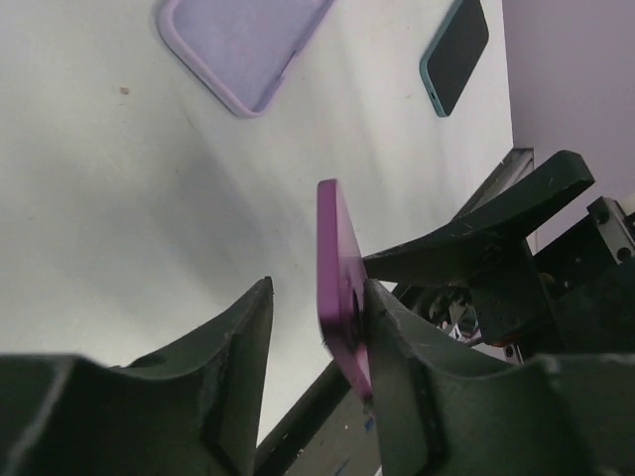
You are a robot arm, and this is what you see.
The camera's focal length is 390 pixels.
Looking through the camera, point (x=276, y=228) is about 27 centimetres away.
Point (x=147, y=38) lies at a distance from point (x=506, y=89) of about 52 centimetres.
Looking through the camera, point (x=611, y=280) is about 16 centimetres away.
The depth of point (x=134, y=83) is 19 centimetres.
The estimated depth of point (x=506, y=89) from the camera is 55 centimetres.
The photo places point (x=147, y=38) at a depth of 19 centimetres.
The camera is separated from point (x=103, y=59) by 18 centimetres.
